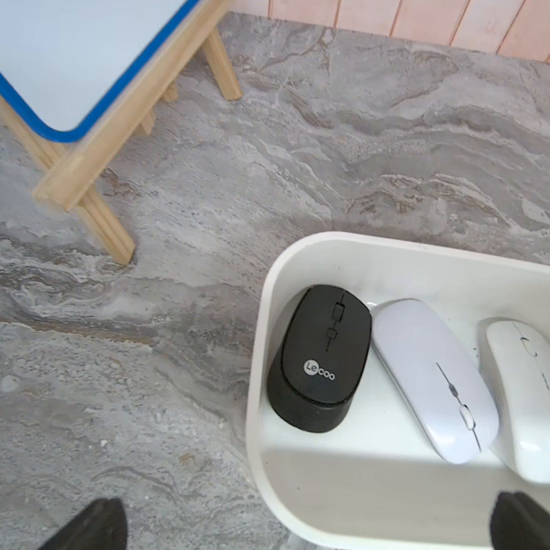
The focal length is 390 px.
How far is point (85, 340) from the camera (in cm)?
26.1
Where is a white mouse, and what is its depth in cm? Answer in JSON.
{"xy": [541, 437], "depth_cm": 25.2}
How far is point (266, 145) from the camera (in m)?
0.349
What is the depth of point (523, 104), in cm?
42.8
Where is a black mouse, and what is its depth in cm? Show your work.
Location: (317, 365)
Endpoints: (293, 426), (348, 291)
Span in the image = √((348 − 293)² + (426 − 291)²) = 146 px
Physical span ≈ 9.3 cm
Distance from the camera = focal length × physical span / span in the image = 390 × 9.3 / 146 = 24.8 cm
